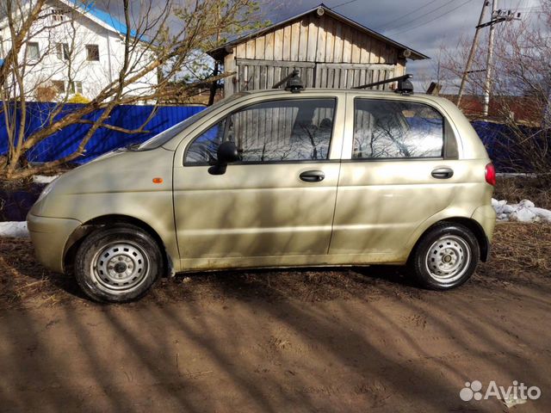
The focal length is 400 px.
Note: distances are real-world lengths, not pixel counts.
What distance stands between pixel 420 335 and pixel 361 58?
8.15 metres

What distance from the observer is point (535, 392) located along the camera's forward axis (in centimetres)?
244

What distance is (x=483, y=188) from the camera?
3.65 meters

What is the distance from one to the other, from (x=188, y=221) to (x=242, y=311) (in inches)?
35.0

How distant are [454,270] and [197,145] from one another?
2.68 meters

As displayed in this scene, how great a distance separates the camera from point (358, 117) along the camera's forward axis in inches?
139

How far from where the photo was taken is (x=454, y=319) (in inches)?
130

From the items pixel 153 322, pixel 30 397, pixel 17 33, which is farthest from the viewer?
pixel 17 33

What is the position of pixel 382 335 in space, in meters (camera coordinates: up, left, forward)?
(-0.99, -0.82, 3.04)

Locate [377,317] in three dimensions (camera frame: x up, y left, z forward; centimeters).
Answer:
(-93, -85, 330)

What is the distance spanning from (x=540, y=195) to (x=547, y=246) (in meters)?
3.24

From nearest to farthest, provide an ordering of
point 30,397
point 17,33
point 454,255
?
point 30,397 → point 454,255 → point 17,33

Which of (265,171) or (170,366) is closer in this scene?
(170,366)

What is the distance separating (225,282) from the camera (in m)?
3.88

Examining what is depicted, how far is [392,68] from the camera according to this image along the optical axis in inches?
381

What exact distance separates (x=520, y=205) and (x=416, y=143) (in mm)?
4119

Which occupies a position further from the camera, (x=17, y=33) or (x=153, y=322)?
(x=17, y=33)

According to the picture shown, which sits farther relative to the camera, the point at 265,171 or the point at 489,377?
the point at 265,171

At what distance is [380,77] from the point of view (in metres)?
9.73

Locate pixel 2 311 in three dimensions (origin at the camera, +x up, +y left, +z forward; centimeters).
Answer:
(-87, 228, 330)

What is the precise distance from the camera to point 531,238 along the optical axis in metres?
5.29

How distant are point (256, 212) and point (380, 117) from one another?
143 centimetres

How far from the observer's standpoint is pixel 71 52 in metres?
7.57
